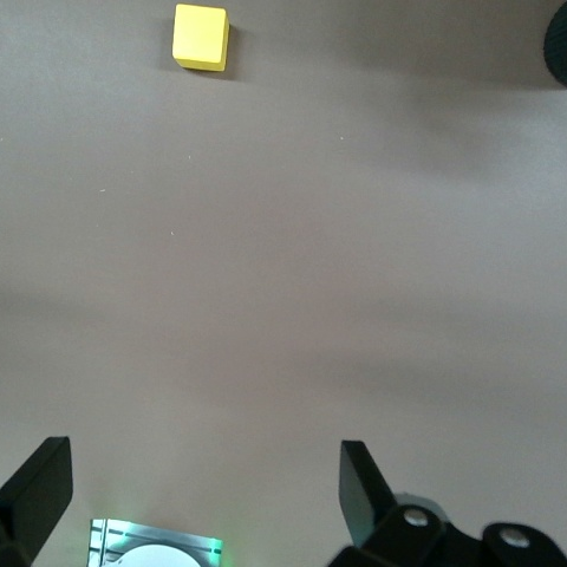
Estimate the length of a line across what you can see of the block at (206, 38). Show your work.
Actual span ≈ 5.3 cm
Opposite edges: (174, 35), (227, 40)
Apparent span = √((227 − 174)² + (40 − 35)²) = 53 px
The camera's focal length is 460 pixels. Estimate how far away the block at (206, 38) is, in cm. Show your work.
Distance from the camera = focal length × actual span ÷ apparent span = 460 × 5.3 ÷ 53 = 46.0 cm
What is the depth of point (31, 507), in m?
0.12
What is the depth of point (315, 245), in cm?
55.1
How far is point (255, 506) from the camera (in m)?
0.65
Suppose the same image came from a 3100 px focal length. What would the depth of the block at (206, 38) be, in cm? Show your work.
Distance from the camera = focal length × actual span ÷ apparent span = 3100 × 5.3 ÷ 53 = 310.0 cm
